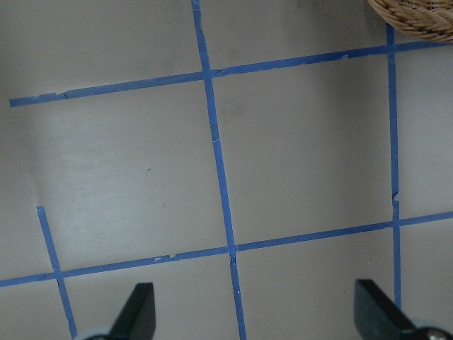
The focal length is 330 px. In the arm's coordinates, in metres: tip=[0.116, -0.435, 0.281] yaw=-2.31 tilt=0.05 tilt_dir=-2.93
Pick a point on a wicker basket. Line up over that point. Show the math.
Wicker basket: at (423, 19)
Spot straight below the gripper: (227, 182)
Error right in the picture ~ 0.220 m
Error up in the picture ~ 0.188 m
Picture right, in the arm's axes = (cos(yaw), sin(yaw)) = (cos(-2.31), sin(-2.31)) = (-0.674, -0.739)
Picture up, in the arm's axes = (-sin(yaw), cos(yaw)) = (0.739, -0.674)
Move = error right * picture right + error up * picture up = 0.220 * (-0.674, -0.739) + 0.188 * (0.739, -0.674) = (-0.009, -0.289) m
Goal = tip + move = (0.116, -0.435) + (-0.009, -0.289) = (0.107, -0.724) m
Distance to move = sqrt((-0.009)**2 + (-0.289)**2) = 0.289 m
Lined up before the move (within 0.02 m)? 0.289 >= 0.02, so no
